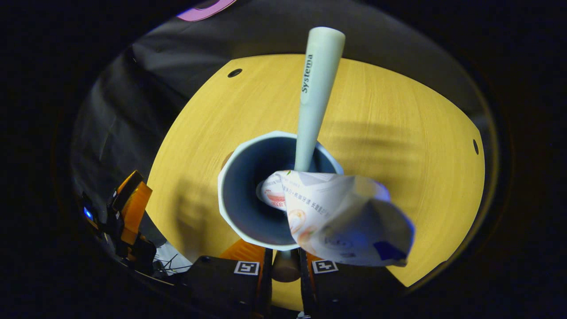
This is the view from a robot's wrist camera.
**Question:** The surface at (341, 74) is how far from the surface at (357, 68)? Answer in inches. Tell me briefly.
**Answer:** Close to 3.6 inches.

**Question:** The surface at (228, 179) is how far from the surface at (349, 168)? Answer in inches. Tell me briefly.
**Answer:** Close to 9.5 inches.

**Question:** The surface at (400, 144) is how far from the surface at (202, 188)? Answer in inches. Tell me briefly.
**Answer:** Close to 20.2 inches.

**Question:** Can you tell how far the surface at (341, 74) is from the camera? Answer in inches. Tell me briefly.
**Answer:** Roughly 13.0 inches.

